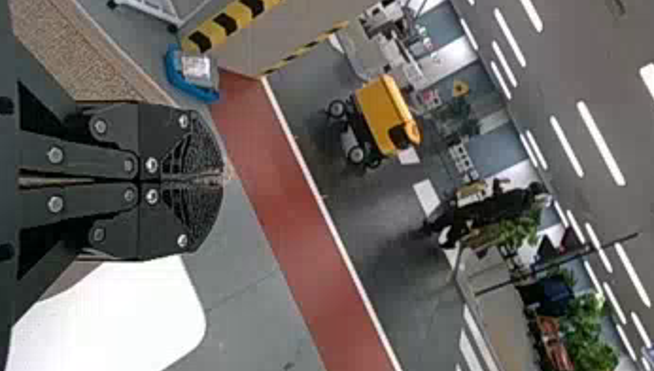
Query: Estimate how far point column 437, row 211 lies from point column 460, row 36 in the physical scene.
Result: around 869.8 centimetres
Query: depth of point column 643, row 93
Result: around 345.6 centimetres
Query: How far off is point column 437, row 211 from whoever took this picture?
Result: around 774.4 centimetres
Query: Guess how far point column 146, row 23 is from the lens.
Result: around 221.3 centimetres
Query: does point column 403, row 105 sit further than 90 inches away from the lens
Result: yes
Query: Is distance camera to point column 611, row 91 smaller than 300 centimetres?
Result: no
